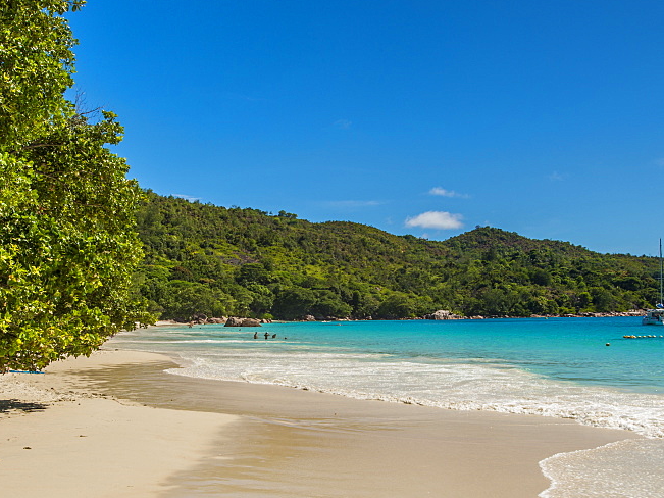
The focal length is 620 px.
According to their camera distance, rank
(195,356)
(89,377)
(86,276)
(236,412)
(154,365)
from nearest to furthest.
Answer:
1. (86,276)
2. (236,412)
3. (89,377)
4. (154,365)
5. (195,356)

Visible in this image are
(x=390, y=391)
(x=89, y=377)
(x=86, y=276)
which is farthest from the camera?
(x=89, y=377)

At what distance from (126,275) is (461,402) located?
9646mm

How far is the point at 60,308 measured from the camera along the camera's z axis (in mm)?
14182

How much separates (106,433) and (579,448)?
853cm

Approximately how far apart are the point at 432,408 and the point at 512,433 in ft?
13.4

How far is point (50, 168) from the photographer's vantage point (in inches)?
583

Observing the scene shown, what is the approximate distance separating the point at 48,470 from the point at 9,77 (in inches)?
247

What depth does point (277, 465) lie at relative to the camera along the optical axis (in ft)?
29.7

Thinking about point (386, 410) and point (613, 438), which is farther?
point (386, 410)

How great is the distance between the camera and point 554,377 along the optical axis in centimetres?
2583

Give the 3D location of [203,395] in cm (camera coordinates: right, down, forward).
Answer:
(-393, 451, 1912)

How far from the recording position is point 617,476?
8.51m

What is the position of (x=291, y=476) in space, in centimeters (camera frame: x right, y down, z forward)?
(-55, 310, 838)

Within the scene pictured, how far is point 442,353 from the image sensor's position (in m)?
43.9

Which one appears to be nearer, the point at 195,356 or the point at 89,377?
the point at 89,377

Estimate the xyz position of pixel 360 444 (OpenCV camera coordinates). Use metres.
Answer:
(0.51, 3.49, 10.90)

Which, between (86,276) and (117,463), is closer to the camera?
(117,463)

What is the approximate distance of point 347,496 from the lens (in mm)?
7337

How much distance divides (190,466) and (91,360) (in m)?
29.0

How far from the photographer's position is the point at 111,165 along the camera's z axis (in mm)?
15221

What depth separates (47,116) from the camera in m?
14.2

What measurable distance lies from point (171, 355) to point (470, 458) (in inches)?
1376
